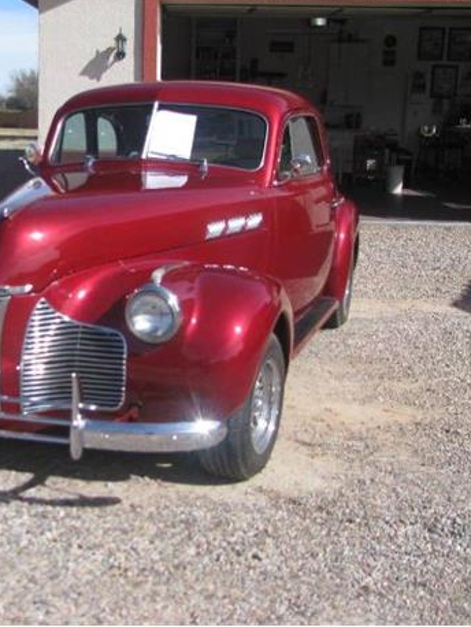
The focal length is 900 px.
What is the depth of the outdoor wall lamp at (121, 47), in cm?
1086.7
